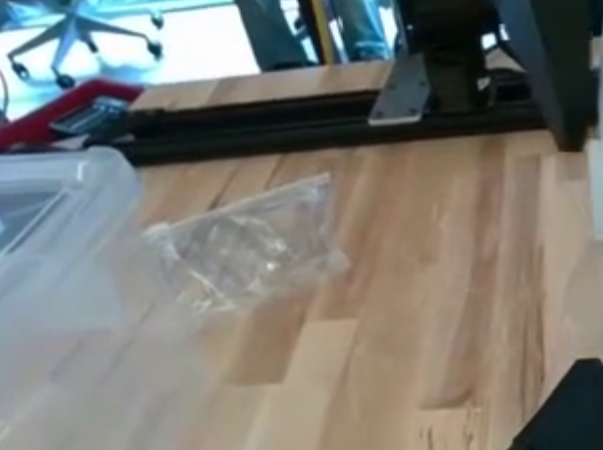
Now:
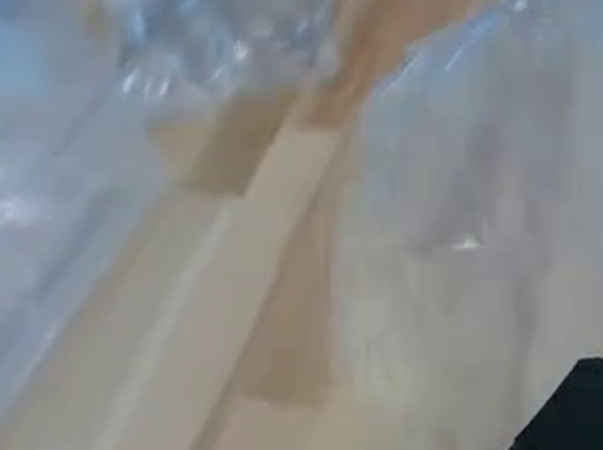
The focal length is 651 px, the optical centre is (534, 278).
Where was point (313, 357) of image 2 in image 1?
out of view
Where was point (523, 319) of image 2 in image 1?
hidden
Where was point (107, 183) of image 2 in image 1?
[162, 387]
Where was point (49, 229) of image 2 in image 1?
[116, 433]
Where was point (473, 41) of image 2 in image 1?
[453, 231]
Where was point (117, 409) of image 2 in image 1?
out of view
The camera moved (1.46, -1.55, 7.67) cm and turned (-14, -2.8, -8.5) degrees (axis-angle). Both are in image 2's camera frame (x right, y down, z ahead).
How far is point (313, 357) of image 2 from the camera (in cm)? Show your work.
Same point in image 1: out of view, so can't triangulate
Estimated depth ~ 29.1 cm
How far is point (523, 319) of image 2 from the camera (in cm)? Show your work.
Same point in image 1: hidden, so can't triangulate
Estimated depth ~ 29.5 cm
